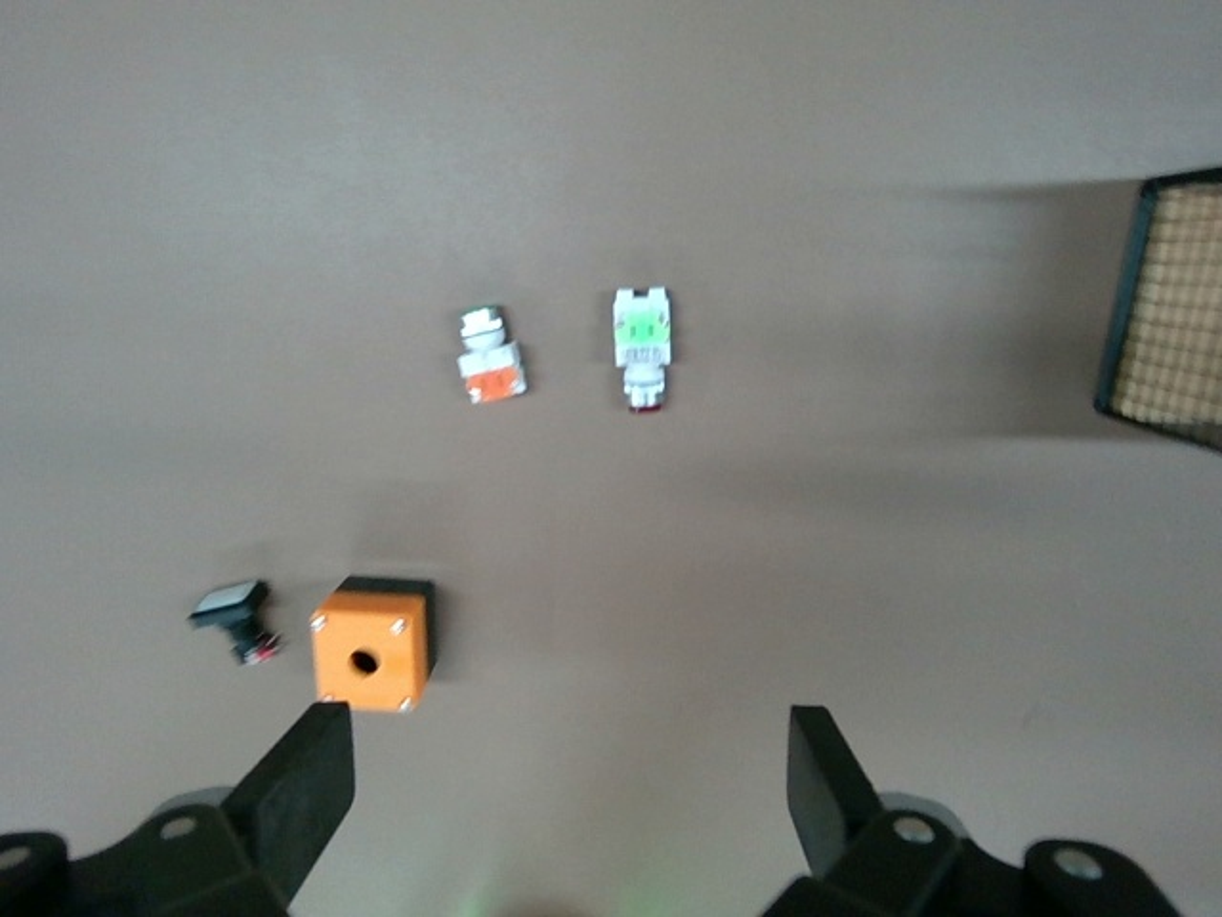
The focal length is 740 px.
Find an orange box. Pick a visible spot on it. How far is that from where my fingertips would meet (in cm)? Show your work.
Where the fingertips would meet: at (570, 746), depth ≈ 16.4 cm
Orange box: at (375, 640), depth ≈ 52.5 cm
Ahead = object depth - fingertip depth = 52.5 - 16.4 = 36.1 cm
Right of the fingertips ≈ -16.2 cm
Down from the fingertips ≈ 6.2 cm
Straight-line distance = sqrt(ahead^2 + right^2 + down^2) = sqrt(36.1^2 + (-16.2)^2 + 6.2^2) = 40.1 cm
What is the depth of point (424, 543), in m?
0.572
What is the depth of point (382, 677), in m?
0.533
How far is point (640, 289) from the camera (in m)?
0.515
